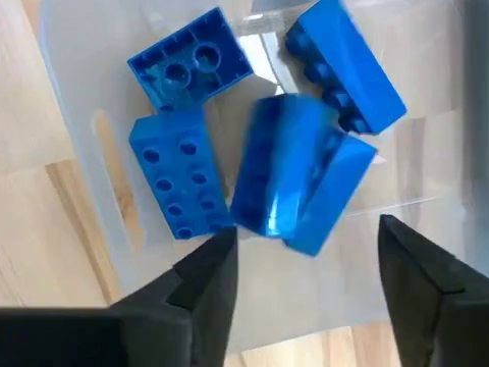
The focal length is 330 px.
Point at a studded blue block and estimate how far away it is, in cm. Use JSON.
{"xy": [169, 138], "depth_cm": 13.5}
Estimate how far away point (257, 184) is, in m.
0.15
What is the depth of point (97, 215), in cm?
18.9
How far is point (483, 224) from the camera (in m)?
0.21
